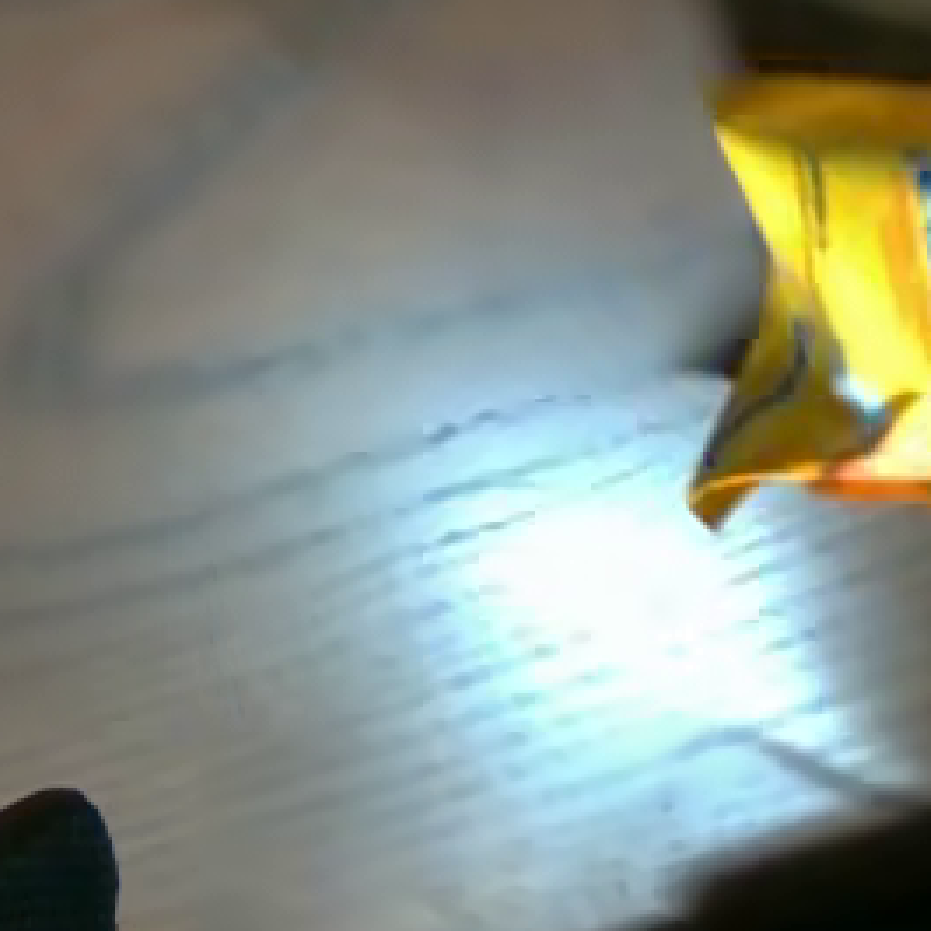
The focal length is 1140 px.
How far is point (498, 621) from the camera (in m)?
0.216
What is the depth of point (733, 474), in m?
0.174
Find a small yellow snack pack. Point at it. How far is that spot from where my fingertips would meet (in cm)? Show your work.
Where the fingertips would meet: pixel (634, 877), depth ≈ 9.5 cm
Small yellow snack pack: pixel (908, 292), depth ≈ 15.8 cm
Ahead = object depth − fingertip depth = 15.8 − 9.5 = 6.3 cm
Right of the fingertips ≈ 3.8 cm
Down from the fingertips ≈ -5.8 cm
Distance = √(ahead² + right² + down²) = √(6.3² + 3.8² + (-5.8)²) = 9.4 cm
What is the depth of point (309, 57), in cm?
18.0
